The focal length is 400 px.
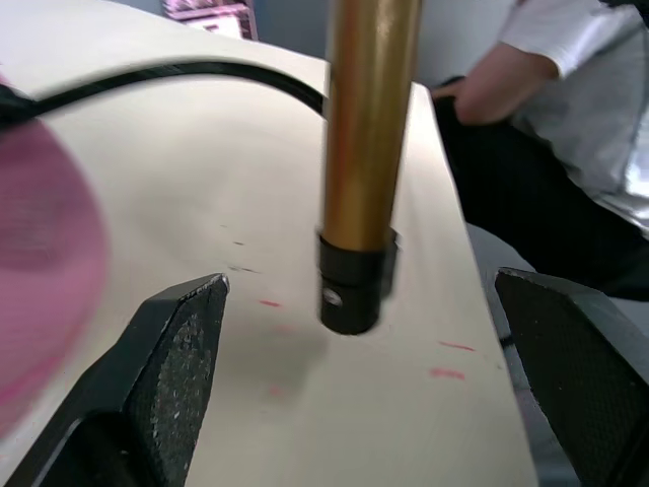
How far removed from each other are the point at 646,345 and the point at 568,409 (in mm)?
19

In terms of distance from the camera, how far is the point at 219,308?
0.313 feet

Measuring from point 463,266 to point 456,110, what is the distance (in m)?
0.559

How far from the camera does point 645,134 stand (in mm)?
566

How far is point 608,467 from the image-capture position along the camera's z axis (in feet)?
0.207

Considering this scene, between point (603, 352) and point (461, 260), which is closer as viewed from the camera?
point (603, 352)

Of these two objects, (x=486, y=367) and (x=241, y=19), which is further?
(x=241, y=19)

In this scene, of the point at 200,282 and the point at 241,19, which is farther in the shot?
the point at 241,19

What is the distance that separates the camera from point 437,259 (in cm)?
29.2

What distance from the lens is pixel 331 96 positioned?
0.120 metres

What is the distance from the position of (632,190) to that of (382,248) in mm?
642

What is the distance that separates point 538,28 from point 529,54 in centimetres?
3.5

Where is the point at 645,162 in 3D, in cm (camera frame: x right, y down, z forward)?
(47.7, -11.8, 58.4)

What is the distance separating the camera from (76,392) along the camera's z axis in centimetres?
5.8

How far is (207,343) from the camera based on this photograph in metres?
0.086

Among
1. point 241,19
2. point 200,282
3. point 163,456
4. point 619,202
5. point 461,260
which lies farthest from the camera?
point 241,19

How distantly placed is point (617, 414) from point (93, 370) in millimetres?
82

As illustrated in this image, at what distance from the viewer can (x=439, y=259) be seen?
29.3 cm

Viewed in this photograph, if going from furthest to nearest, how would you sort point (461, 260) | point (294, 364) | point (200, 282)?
point (461, 260), point (294, 364), point (200, 282)

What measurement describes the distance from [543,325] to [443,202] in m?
0.299

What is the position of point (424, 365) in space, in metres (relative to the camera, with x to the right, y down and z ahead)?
(0.053, 0.066, 0.211)

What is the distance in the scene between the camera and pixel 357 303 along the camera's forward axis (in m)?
0.148

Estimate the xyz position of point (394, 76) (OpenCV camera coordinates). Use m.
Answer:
(0.019, -0.046, 0.109)
